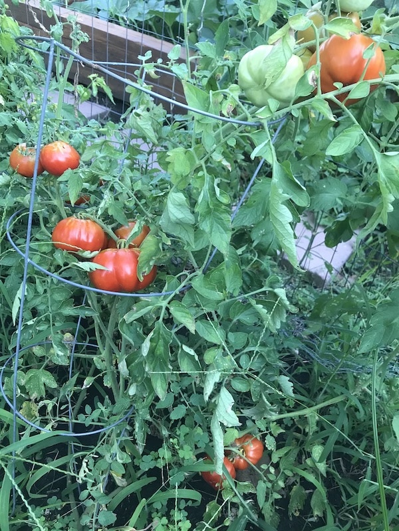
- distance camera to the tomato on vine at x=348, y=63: 33 inches
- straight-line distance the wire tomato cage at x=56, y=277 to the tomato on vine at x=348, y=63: 19 inches
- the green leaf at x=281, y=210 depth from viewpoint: 31 inches
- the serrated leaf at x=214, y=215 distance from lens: 34 inches
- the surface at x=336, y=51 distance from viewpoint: 33 inches
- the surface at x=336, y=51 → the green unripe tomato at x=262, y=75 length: 4 inches
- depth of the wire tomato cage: 37 inches
